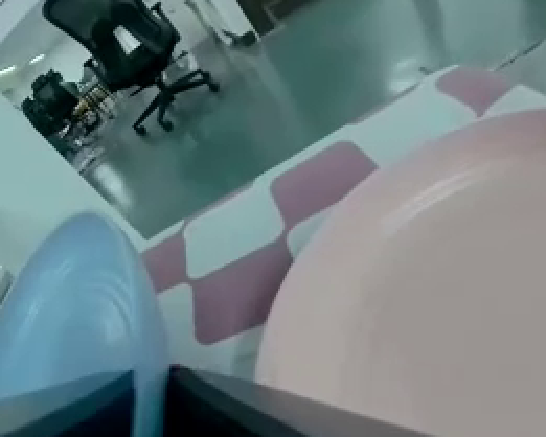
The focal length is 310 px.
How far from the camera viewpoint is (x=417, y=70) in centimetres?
108.2

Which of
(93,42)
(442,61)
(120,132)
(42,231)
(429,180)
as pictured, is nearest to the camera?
(429,180)

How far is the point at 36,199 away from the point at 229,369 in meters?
0.613

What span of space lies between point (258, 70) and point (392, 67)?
0.871 m

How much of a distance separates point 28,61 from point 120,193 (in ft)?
19.576

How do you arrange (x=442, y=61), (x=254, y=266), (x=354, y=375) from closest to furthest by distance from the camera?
(x=354, y=375) → (x=254, y=266) → (x=442, y=61)

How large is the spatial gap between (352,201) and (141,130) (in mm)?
2168

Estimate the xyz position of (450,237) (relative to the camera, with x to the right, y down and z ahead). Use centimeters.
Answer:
(9.4, 1.0, 16.8)

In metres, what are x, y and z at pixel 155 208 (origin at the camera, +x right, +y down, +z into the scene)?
(-0.493, -0.046, 1.282)

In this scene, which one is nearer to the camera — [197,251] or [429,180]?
[429,180]

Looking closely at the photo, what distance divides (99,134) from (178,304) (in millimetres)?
3276

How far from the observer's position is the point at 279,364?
0.446 ft

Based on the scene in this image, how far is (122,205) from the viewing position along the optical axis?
145.8cm

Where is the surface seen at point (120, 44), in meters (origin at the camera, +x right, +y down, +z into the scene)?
(-0.785, -0.982, 1.466)

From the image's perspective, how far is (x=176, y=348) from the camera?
213 millimetres

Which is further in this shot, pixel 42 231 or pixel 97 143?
pixel 97 143

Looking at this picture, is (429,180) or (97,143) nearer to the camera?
(429,180)

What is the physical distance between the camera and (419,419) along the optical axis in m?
0.125

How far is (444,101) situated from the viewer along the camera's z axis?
0.848ft

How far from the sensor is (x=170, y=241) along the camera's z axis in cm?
30.2

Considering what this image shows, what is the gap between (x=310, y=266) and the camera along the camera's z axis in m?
0.159

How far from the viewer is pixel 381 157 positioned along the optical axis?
9.95 inches

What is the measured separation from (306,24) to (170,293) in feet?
7.077
